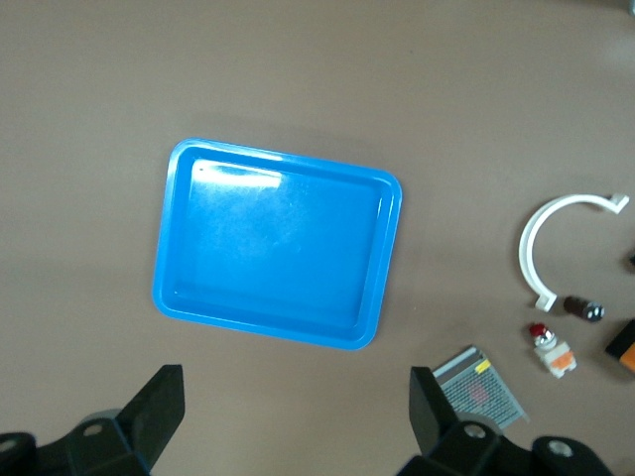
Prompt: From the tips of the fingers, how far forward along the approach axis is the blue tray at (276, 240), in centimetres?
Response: 41.7

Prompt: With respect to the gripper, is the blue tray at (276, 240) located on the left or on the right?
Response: left

